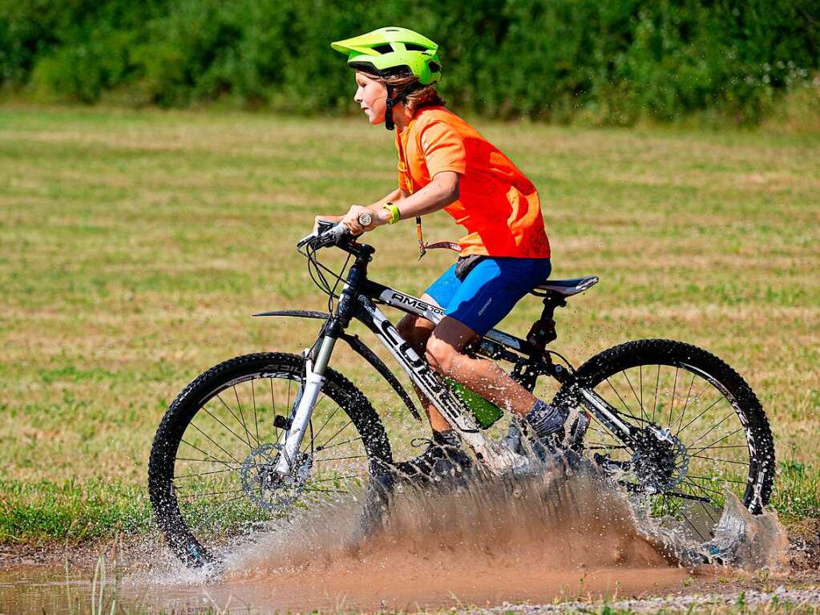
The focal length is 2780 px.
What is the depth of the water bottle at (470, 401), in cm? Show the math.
Edges: (447, 378), (489, 428)
True size: about 26.0 cm
Size in the image = sqrt((489 - 447)^2 + (428 - 378)^2) = 65 px
Distance from the camera = focal length * true size / size in the image = 2780 * 26.0 / 65 = 1112.0 cm
